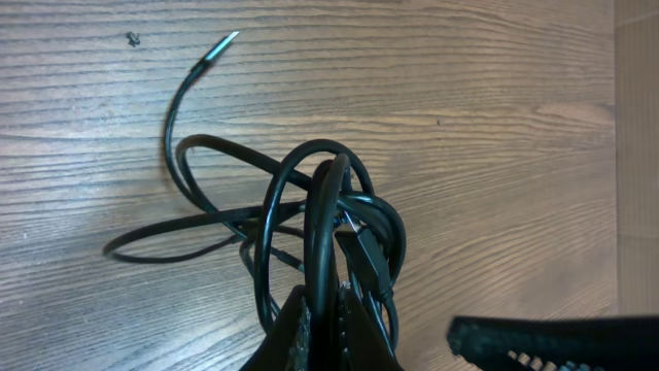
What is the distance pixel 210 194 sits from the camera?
26.9 centimetres

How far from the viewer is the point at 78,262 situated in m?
0.23

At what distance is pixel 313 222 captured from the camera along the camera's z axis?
0.10 metres

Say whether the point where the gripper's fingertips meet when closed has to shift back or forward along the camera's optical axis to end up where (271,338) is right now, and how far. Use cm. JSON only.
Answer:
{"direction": "back", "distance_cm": 2.9}

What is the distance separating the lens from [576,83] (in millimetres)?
542

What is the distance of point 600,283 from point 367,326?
0.74 m

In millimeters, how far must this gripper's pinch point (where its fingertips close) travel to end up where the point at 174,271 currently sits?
205

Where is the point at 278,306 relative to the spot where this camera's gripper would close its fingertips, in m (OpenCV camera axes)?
(-0.046, 0.075, 0.205)

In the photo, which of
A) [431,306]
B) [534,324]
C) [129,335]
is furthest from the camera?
[431,306]

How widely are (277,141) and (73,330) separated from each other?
0.20 metres

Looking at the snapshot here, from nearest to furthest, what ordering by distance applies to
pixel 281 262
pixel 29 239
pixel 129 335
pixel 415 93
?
pixel 29 239 → pixel 129 335 → pixel 281 262 → pixel 415 93

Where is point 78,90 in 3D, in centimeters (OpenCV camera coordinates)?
(-17.0, -6.5, 22.4)

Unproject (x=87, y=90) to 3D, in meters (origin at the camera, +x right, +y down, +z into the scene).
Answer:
(-0.166, -0.065, 0.226)

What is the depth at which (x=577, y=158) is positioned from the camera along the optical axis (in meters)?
0.55

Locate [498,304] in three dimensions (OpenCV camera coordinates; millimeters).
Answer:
(234, 165, 462)

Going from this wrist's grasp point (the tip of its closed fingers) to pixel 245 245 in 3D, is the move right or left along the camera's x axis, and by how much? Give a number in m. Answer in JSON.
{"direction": "left", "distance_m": 0.068}

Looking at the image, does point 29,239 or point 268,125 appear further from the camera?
point 268,125

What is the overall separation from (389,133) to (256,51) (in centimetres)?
15.7

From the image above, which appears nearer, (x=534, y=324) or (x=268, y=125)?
(x=534, y=324)

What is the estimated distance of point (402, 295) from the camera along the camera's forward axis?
0.37m

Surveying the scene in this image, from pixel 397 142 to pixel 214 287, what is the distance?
23.0cm

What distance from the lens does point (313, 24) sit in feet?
1.01

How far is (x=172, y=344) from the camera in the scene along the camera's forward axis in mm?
259

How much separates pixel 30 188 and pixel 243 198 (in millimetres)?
139

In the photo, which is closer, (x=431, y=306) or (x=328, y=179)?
(x=328, y=179)

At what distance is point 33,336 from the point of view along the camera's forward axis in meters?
0.22

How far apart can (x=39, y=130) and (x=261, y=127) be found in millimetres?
149
